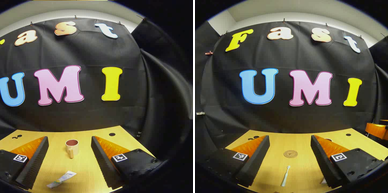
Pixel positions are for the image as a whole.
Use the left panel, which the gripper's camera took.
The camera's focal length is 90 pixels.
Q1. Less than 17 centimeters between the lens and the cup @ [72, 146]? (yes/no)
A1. no

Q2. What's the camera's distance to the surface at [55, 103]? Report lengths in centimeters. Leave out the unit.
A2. 61.6

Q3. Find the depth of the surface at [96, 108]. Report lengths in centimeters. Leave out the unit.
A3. 72.4

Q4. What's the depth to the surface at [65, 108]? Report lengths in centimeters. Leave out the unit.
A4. 64.9

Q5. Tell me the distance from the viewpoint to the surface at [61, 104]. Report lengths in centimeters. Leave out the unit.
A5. 63.0

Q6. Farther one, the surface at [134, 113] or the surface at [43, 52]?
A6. surface at [134, 113]

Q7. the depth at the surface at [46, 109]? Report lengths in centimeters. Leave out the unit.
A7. 60.8

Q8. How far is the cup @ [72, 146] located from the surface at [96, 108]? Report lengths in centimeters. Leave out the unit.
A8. 40.9

